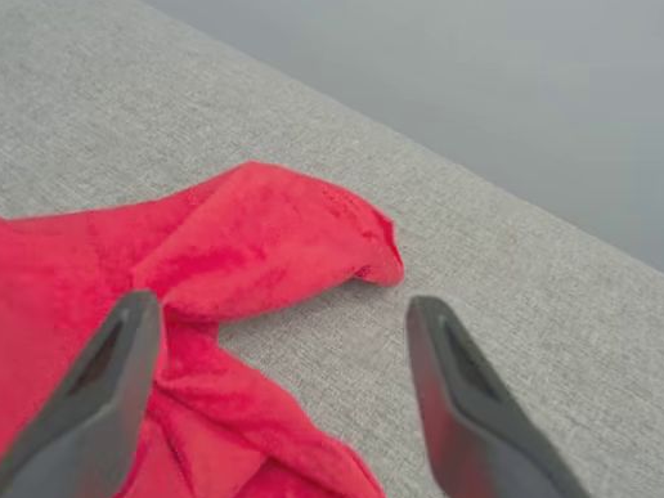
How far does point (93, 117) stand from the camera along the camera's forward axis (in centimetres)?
25.7

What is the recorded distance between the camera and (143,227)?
0.670ft

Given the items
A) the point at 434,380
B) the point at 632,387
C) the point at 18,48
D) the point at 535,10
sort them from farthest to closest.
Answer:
1. the point at 535,10
2. the point at 18,48
3. the point at 632,387
4. the point at 434,380

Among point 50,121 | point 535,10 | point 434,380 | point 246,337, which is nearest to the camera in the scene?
point 434,380

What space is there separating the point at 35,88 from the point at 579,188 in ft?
1.193

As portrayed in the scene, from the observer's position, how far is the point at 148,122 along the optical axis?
26.3 centimetres

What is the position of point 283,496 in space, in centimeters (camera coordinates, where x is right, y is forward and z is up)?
(-1.2, 16.1, -6.3)

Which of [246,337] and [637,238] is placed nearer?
[246,337]

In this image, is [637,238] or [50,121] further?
[637,238]

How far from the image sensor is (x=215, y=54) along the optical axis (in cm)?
32.4

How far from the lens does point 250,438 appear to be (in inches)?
6.36

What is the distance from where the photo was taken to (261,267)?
19.7 cm

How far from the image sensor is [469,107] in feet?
1.586

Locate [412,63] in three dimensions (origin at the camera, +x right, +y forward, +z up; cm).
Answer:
(6.0, 49.2, 14.1)

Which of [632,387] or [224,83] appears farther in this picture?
[224,83]

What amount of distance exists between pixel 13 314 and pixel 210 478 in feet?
0.220

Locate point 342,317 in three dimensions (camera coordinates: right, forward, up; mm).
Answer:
(3, 216, -23)

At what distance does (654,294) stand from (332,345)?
0.140 m

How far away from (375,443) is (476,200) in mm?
135

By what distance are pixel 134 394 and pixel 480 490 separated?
1.88 inches

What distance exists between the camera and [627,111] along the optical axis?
0.417 meters

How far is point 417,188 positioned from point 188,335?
0.133m

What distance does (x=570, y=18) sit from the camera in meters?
0.404
